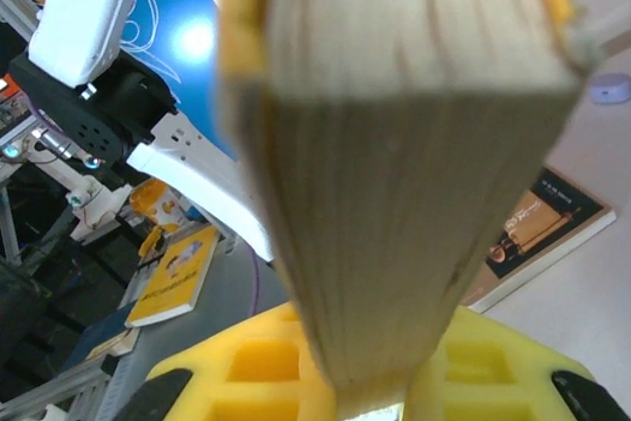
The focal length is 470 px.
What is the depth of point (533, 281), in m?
0.513
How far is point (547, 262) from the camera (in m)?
0.513
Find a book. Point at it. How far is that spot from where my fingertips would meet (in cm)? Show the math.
Where the fingertips would meet: pixel (371, 317), depth ~ 9.4 cm
Book: pixel (557, 215), depth ~ 54.3 cm
Forward = object depth - fingertip depth = 54.3 - 9.4 = 44.9 cm
Right of the fingertips ~ 22.1 cm
Down from the fingertips ~ 4.3 cm
Straight-line distance = sqrt(forward**2 + right**2 + down**2) = sqrt(44.9**2 + 22.1**2 + 4.3**2) = 50.2 cm
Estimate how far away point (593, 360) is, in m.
0.420
